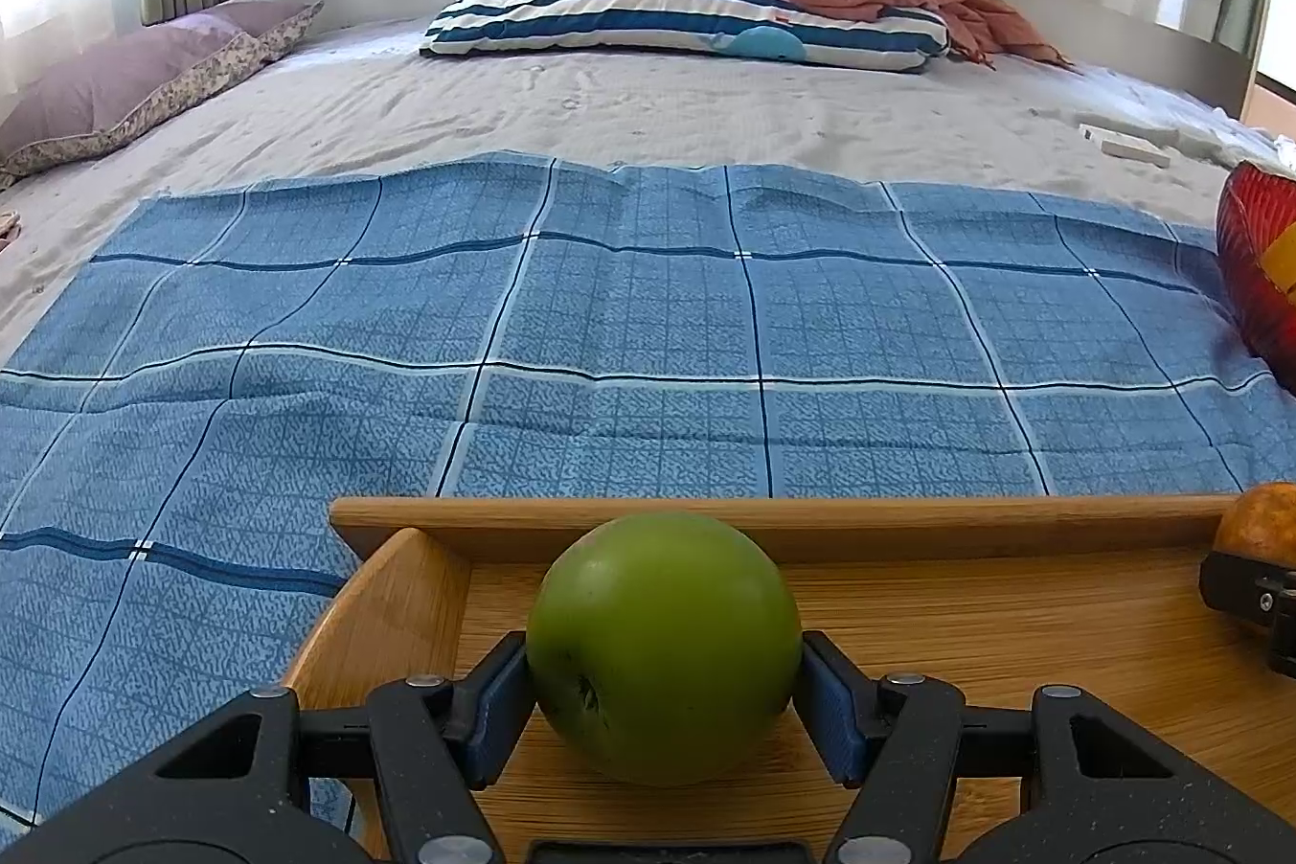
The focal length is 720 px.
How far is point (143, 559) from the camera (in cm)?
19.8
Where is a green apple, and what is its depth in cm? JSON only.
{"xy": [664, 643], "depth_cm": 12.1}
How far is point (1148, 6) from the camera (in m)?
1.064
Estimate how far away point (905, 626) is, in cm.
19.0
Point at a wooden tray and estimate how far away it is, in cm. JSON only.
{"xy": [1037, 619], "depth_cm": 19.0}
